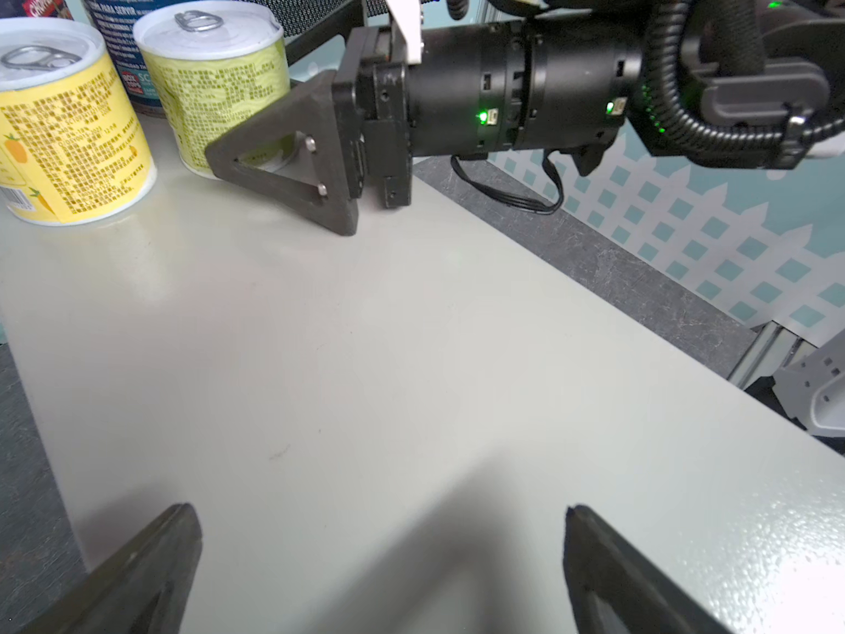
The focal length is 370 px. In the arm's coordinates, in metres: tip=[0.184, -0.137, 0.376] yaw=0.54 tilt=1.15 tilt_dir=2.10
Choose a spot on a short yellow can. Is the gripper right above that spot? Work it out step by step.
Short yellow can: at (17, 83)
Where the gripper would land: (372, 547)
Offset right in the picture ≈ -0.142 m
Offset up in the picture ≈ 0.139 m
Picture right, in the arm's axes = (cos(yaw), sin(yaw)) = (cos(0.54), sin(0.54)) = (0.858, 0.514)
Picture up, in the arm's axes = (-sin(yaw), cos(yaw)) = (-0.514, 0.858)
Move = offset right × picture right + offset up × picture up = -0.142 × (0.858, 0.514) + 0.139 × (-0.514, 0.858) = (-0.193, 0.046) m
New position = tip + move = (0.184, -0.137) + (-0.193, 0.046) = (-0.009, -0.091) m
Distance to move = √((-0.193)² + 0.046²) = 0.198 m
Lined up (within 0.02 m)? 0.198 ≥ 0.02, so no
